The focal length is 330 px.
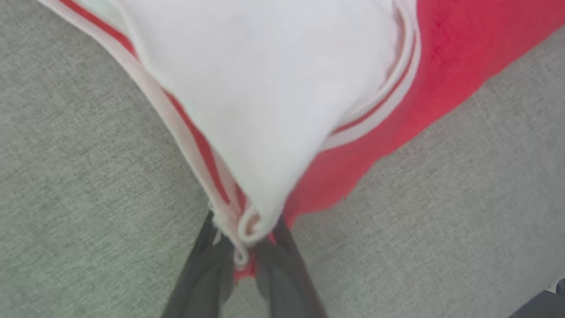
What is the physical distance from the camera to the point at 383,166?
0.450 feet

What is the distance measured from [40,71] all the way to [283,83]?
3.53 inches

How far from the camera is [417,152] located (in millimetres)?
140

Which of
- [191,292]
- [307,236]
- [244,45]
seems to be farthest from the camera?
[307,236]

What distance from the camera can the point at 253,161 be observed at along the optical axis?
108 mm

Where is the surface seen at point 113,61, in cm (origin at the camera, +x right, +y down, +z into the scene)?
(-6.2, -3.6, 11.7)

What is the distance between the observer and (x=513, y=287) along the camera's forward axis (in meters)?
0.161

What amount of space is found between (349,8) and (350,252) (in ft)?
0.308

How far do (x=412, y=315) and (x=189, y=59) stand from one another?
0.145 m

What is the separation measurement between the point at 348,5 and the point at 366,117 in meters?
0.038

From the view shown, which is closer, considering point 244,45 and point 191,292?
point 191,292

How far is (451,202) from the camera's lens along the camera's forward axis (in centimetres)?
14.5

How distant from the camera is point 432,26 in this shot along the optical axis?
0.127m

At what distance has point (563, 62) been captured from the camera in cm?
15.1

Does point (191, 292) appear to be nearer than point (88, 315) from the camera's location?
Yes

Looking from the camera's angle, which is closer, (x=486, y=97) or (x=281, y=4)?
(x=281, y=4)

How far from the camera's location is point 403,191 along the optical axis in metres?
0.140

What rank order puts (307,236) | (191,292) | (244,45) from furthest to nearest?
1. (307,236)
2. (244,45)
3. (191,292)

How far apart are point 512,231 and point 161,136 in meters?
0.163

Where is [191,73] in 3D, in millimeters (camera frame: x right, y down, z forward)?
(-31, -29, 109)

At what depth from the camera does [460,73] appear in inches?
5.10

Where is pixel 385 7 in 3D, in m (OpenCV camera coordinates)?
(0.036, -0.053, 0.118)

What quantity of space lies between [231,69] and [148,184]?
0.053 m
